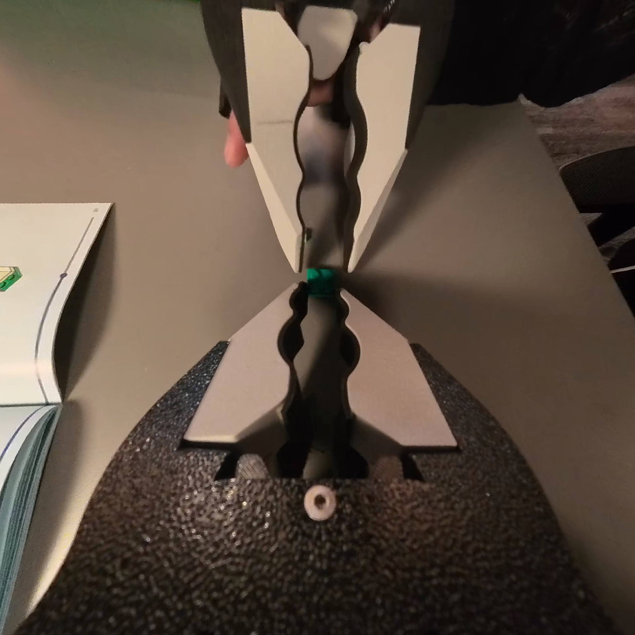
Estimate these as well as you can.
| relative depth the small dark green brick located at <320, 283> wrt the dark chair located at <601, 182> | -16.9 cm. |
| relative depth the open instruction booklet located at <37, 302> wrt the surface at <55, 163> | -4.6 cm. |
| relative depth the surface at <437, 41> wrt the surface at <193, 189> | -7.0 cm. |
